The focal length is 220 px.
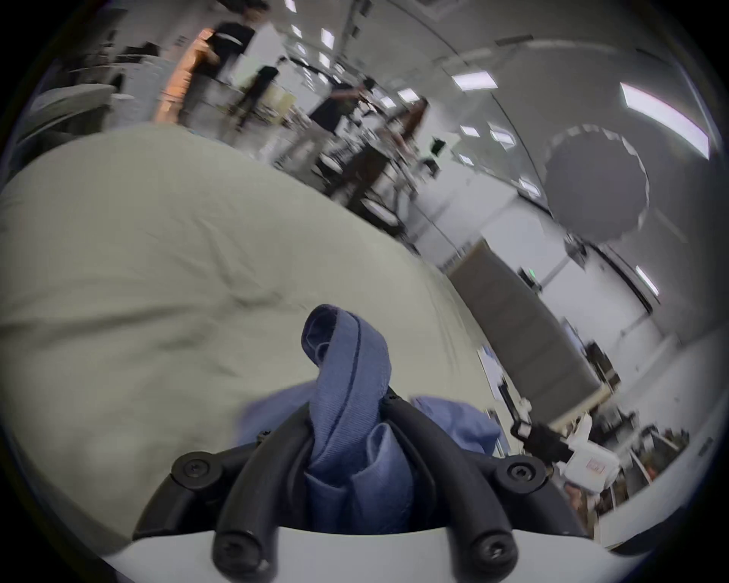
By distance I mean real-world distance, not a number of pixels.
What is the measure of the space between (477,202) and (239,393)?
11.341 ft

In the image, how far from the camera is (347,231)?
0.81 m

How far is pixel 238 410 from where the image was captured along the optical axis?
0.602ft

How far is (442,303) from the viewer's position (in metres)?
0.92

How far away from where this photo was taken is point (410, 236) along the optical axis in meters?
3.84

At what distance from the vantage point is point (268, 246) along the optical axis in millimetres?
428

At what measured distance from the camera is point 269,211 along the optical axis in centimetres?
54.1

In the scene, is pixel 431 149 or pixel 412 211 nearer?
pixel 431 149

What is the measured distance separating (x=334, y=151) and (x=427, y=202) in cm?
196.2

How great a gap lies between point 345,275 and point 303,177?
3109mm

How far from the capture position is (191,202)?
35.0 centimetres

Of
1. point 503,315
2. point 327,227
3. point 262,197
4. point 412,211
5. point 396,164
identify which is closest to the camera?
point 262,197

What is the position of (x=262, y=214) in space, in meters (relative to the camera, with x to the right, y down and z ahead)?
(-0.271, -0.209, 0.510)

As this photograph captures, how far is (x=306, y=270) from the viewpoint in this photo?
0.46 metres

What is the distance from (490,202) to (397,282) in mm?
2720

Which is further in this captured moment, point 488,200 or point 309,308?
point 488,200

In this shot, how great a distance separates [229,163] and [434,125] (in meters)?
6.34

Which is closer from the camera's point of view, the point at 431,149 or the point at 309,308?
the point at 309,308

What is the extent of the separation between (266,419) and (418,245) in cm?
366.1

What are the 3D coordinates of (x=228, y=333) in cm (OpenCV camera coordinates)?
(-17.6, 5.2, 24.0)

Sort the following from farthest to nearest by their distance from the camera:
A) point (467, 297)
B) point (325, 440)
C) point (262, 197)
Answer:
point (467, 297)
point (262, 197)
point (325, 440)

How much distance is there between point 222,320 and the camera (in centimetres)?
24.5

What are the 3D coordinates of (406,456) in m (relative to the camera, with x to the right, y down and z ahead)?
(0.016, 0.064, 0.067)
